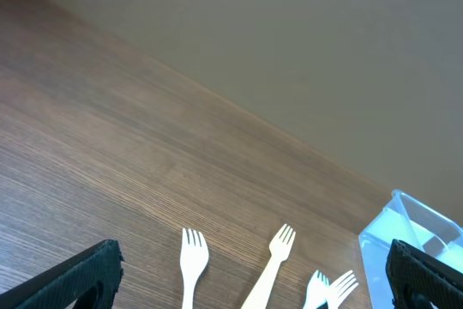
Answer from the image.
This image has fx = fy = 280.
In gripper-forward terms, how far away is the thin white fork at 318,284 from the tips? 15.0 cm
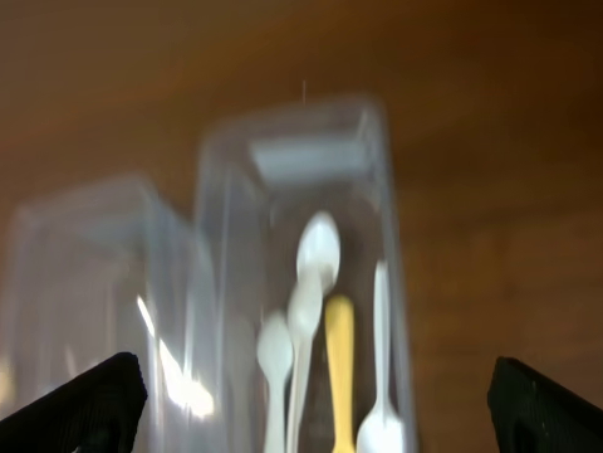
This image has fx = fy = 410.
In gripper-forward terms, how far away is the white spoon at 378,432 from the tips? 13.1 cm
